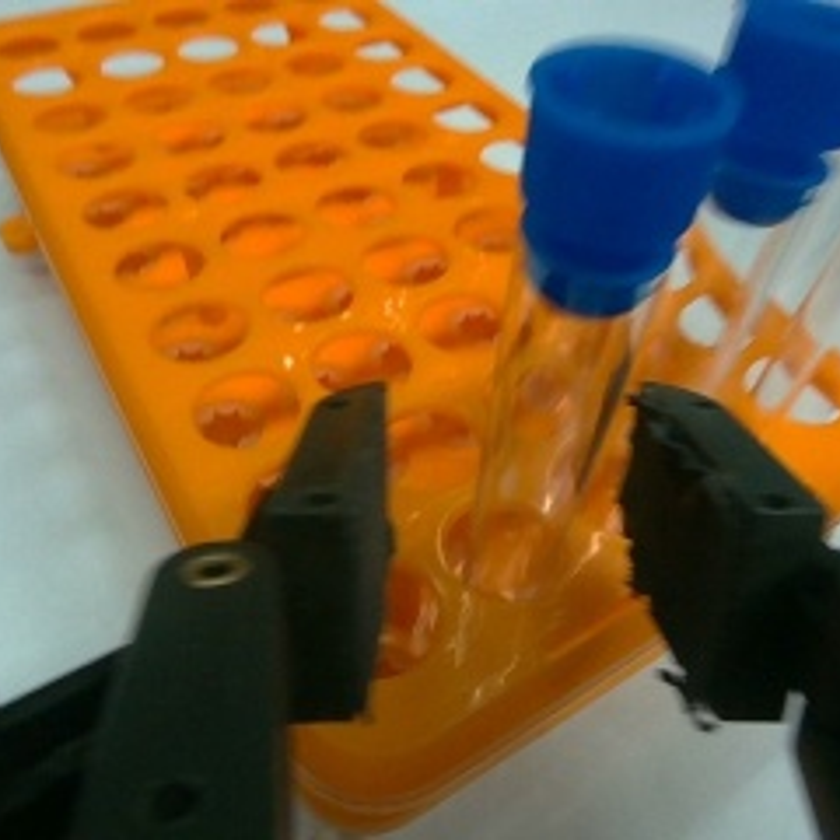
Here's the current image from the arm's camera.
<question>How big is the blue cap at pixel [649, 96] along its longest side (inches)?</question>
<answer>close to 0.9 in</answer>
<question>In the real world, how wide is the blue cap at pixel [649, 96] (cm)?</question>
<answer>Around 1.4 cm, I'd say.</answer>
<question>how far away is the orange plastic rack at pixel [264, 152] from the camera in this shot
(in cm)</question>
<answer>The camera is 18.6 cm from the orange plastic rack at pixel [264, 152].</answer>
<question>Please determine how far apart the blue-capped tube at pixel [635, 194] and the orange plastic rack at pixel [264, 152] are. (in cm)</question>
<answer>Just about 14.8 cm.</answer>
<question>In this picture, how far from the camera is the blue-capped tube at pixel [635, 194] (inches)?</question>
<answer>Maybe 2.3 in.</answer>
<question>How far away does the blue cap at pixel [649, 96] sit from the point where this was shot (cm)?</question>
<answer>6.3 cm or so.</answer>
